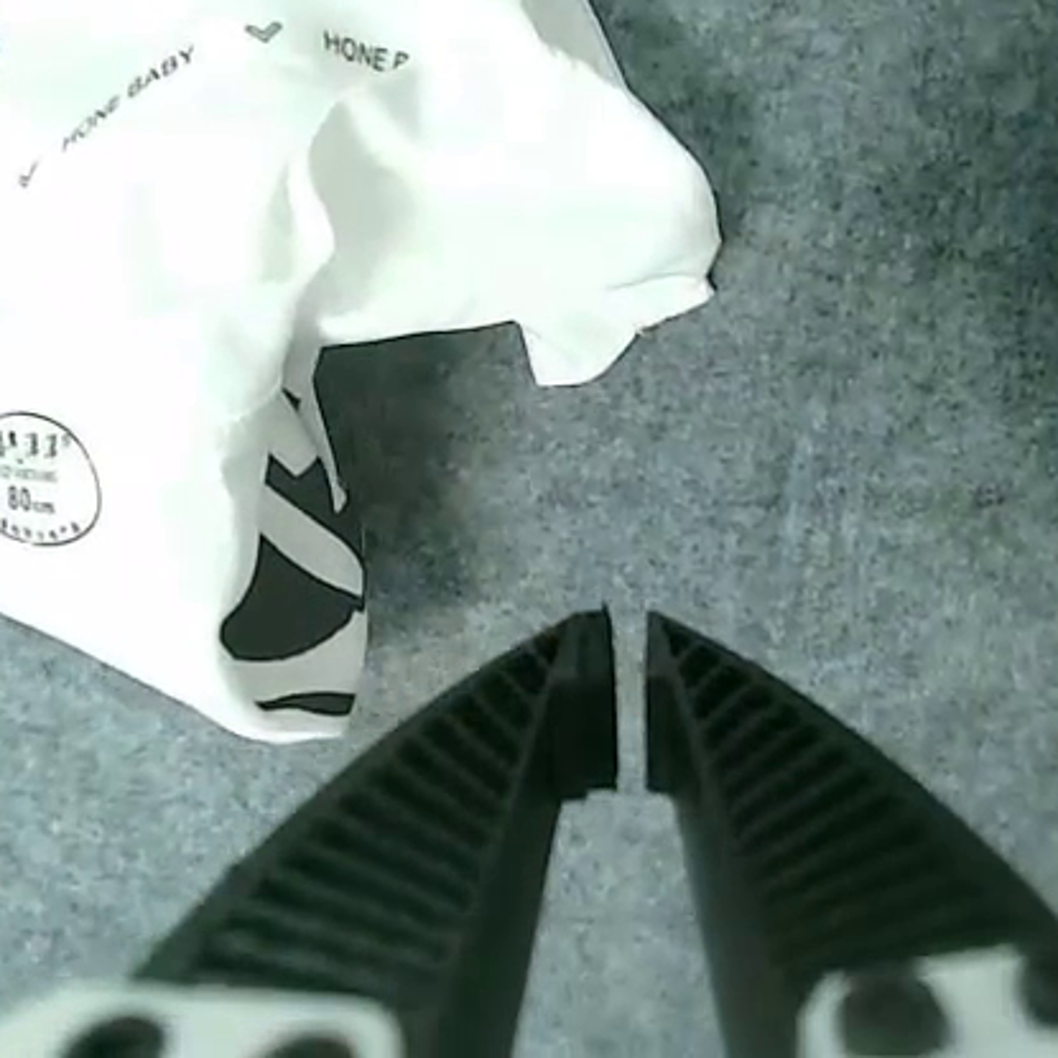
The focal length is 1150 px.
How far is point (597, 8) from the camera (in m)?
0.236
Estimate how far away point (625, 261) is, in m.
0.210
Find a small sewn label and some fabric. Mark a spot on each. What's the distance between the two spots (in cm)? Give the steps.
Small sewn label: at (34, 472), depth ≈ 18.3 cm
Fabric: at (312, 108), depth ≈ 18.3 cm
Gap in the image plane ≈ 7.3 cm
Depth gap = 18.3 - 18.3 = 0.0 cm
Straight-line distance = sqrt(gap in the image plane^2 + depth gap^2) = sqrt(7.3^2 + 0.0^2) = 7.3 cm
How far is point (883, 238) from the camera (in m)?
0.235
